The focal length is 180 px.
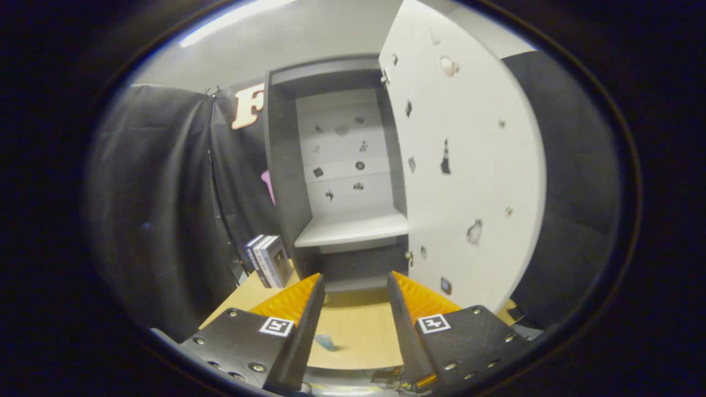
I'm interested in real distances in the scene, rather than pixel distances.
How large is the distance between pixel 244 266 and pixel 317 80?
3.693ft

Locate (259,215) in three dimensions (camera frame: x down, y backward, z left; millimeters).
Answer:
(58, -847, 508)

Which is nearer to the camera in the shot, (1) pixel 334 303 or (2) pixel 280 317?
(2) pixel 280 317

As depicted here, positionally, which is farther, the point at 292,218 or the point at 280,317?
the point at 292,218

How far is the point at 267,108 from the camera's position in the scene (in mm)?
377

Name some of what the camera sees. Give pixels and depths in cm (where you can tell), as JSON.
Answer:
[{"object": "cabinet", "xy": [281, 165], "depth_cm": 47.1}, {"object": "small blue scrap", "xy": [326, 343]}, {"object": "shelf", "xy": [353, 227], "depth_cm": 52.7}, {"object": "table", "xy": [358, 336], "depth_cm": 38.2}]

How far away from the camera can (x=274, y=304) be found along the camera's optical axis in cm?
8.8

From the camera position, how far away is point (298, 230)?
20.59 inches

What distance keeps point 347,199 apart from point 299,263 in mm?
341

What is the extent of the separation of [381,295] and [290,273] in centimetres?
44.1

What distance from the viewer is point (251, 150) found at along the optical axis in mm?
786

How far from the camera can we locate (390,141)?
24.33 inches

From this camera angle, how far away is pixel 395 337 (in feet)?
1.179

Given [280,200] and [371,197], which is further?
[371,197]

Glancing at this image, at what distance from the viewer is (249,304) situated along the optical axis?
53.8cm

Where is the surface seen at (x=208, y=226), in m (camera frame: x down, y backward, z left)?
(0.129, -0.716, 0.784)

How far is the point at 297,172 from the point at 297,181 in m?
0.040

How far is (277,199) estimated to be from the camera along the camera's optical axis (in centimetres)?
43.6
